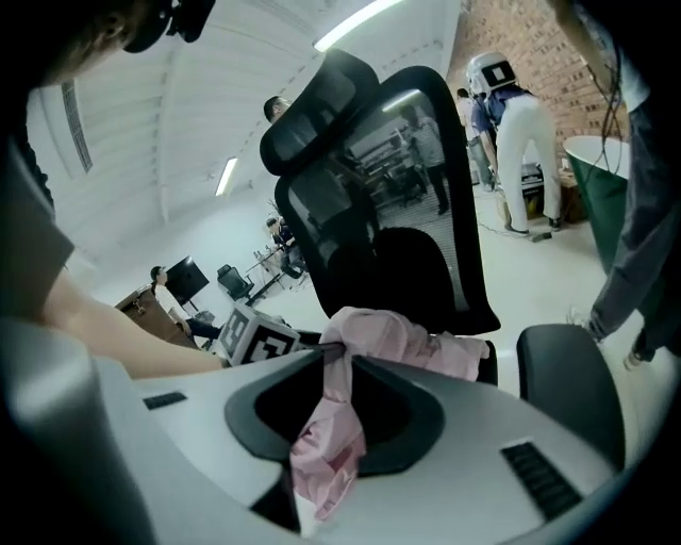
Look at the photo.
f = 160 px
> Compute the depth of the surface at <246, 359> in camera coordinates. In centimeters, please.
About 15.2 cm.
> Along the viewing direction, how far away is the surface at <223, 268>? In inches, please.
Its depth is about 131.7 in.
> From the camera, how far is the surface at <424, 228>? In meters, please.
It's about 0.275 m away.
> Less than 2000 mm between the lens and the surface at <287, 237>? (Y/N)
N
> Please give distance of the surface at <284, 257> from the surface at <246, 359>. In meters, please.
Just about 2.959 m.
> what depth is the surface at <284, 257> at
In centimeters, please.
It's 293.6 cm away.
